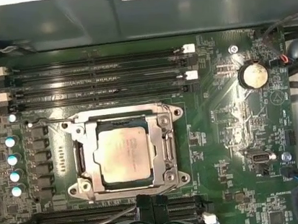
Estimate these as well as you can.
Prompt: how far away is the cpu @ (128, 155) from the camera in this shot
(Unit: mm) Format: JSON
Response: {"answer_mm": 233}

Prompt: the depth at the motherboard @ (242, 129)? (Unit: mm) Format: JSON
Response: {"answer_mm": 245}

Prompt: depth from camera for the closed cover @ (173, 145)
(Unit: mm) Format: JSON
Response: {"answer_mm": 237}

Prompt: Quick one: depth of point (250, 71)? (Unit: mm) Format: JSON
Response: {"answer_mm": 235}

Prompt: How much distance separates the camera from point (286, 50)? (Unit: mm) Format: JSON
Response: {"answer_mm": 257}

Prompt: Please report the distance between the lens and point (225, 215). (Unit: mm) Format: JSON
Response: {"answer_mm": 250}

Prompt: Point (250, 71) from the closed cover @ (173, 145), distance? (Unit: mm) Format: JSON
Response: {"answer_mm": 86}

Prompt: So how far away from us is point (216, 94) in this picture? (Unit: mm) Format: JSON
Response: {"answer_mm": 241}

